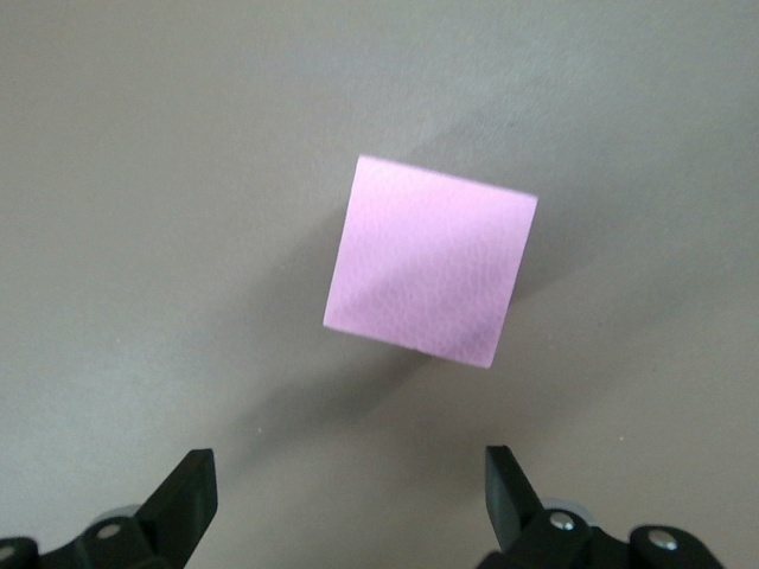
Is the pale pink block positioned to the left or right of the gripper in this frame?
right
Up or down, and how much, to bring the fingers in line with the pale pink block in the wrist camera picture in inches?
2.9 inches up
